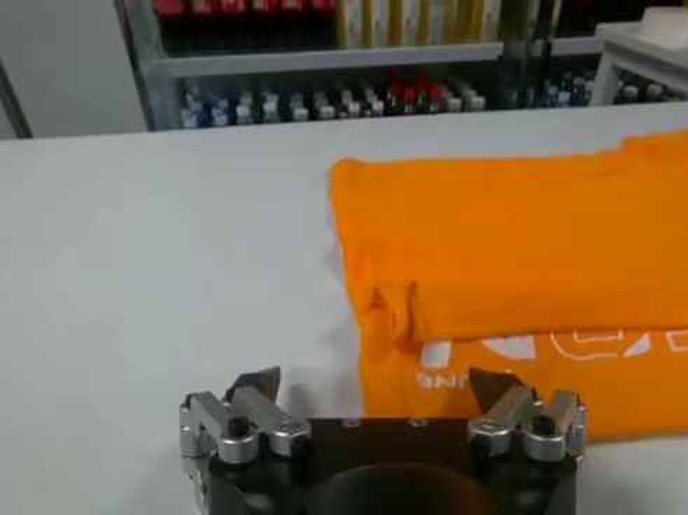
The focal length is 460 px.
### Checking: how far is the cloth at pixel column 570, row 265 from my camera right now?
about 0.32 metres

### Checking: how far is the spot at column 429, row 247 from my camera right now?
about 0.34 metres

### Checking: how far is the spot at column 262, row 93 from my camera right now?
about 1.36 metres

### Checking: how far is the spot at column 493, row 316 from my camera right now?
about 0.28 metres

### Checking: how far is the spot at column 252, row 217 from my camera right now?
about 0.39 metres

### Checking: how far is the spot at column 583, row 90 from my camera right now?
about 1.36 metres

